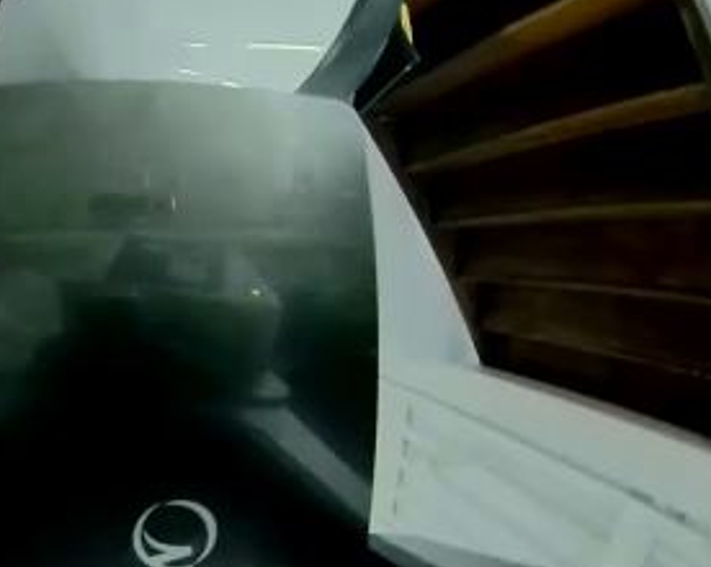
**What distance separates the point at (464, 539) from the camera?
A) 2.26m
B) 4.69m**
A) 2.26m

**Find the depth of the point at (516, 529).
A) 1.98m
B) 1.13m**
A) 1.98m

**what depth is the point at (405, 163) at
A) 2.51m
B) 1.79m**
B) 1.79m

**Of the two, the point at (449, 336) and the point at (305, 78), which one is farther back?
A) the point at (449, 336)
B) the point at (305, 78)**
A) the point at (449, 336)

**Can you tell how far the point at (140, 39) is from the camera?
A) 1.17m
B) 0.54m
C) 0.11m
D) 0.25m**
D) 0.25m

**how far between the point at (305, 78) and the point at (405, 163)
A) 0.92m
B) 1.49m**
B) 1.49m

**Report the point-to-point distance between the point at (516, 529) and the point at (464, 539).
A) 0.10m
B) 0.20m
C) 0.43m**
C) 0.43m

